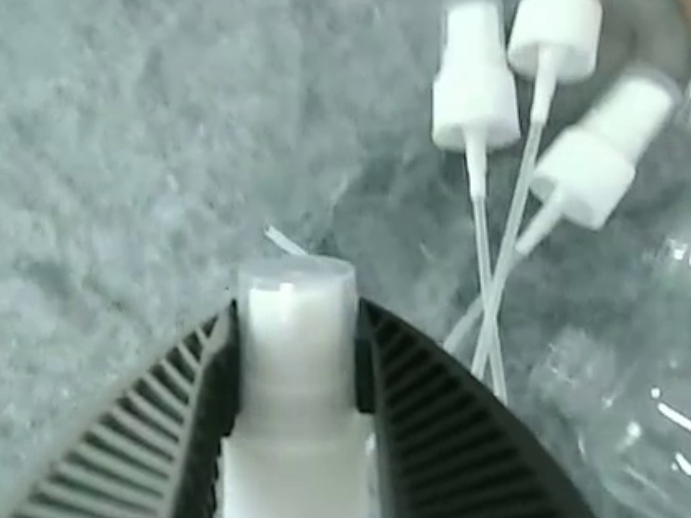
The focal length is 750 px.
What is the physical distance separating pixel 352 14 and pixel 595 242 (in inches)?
3.77

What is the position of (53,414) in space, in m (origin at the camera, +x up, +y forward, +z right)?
(-0.046, 0.221, -0.086)

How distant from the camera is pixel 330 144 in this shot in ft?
0.71

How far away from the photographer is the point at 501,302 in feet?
0.67

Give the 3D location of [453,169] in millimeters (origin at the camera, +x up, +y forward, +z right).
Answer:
(25, 210, 30)

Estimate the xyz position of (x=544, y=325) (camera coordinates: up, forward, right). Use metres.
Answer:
(-0.018, 0.201, 0.053)

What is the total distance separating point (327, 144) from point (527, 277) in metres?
0.07

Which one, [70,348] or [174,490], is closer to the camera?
[174,490]

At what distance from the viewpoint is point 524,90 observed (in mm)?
210

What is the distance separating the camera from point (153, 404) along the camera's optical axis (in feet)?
0.35

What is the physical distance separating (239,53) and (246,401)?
13.1 cm

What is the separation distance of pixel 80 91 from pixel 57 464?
164 mm

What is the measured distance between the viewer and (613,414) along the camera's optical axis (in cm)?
19.5

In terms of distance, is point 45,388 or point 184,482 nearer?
point 184,482

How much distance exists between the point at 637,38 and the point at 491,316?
8.6 centimetres

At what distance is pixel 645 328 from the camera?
0.20 meters

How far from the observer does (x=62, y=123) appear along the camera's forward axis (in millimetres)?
230

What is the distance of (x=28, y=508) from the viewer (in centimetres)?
8.6

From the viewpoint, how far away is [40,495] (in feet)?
0.29

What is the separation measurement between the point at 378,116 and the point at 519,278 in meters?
0.06

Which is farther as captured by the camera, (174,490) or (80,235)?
(80,235)
